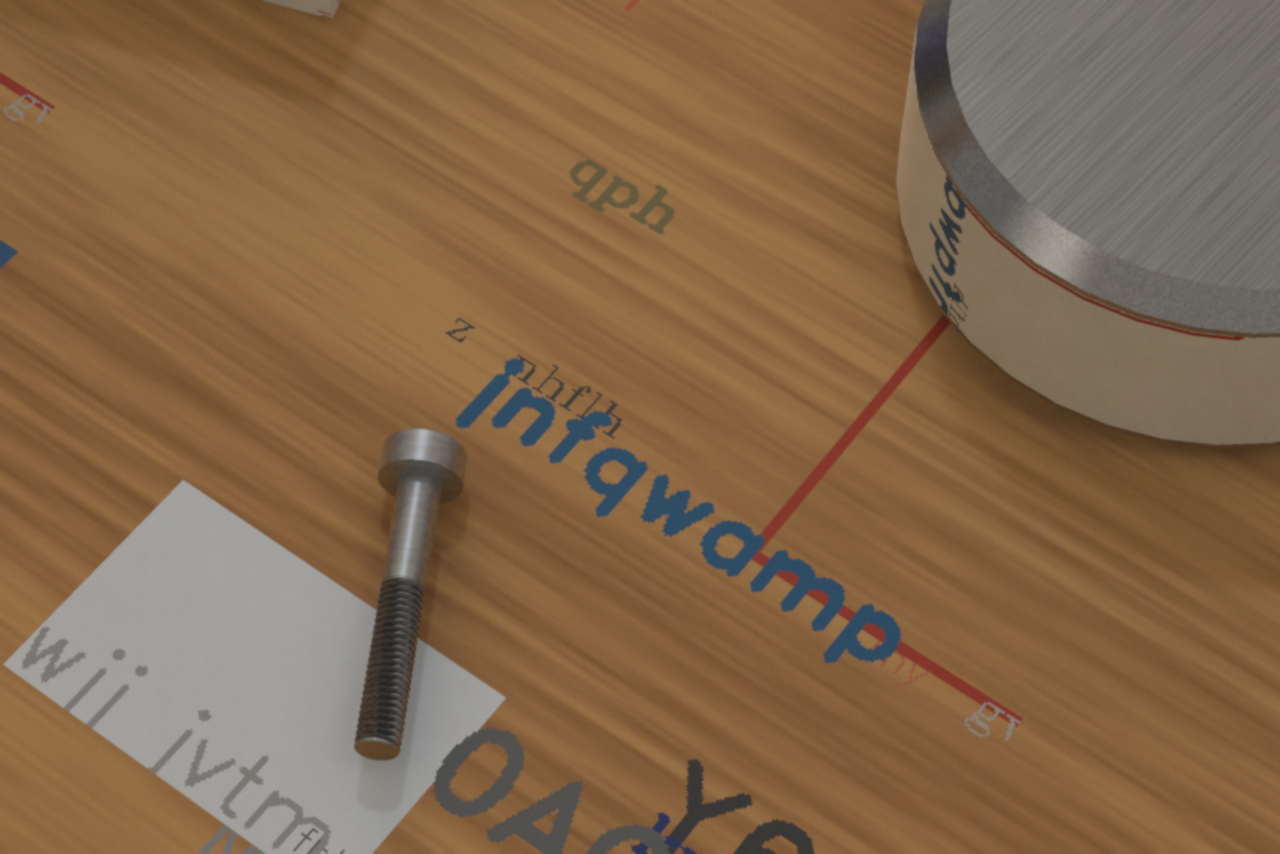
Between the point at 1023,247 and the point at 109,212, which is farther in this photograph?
the point at 109,212

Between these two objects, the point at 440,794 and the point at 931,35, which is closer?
the point at 440,794

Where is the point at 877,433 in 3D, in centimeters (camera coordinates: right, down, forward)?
(3.2, 0.1, 39.0)

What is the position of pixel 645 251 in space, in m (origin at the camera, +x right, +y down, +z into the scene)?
(0.001, -0.025, 0.406)

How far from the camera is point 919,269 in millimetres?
398

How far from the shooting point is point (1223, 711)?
14.47 inches

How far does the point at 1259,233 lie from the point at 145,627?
15.3cm

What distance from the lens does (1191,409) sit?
1.238 ft

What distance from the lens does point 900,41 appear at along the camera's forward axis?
0.43 meters

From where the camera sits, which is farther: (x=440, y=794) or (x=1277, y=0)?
(x=1277, y=0)

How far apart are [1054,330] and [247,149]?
0.399ft

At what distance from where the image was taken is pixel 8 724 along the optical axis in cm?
36.5

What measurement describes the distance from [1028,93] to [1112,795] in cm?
9.3

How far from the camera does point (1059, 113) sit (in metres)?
0.38

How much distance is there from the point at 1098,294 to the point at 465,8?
0.12 metres

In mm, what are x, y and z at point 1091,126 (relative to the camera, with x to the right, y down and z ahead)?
(59, -39, 375)

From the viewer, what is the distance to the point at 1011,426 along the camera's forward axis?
15.39 inches

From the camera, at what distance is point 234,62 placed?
42.4 centimetres

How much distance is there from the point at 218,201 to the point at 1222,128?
142 millimetres

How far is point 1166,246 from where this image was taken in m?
0.36

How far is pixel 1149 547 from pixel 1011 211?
50 millimetres
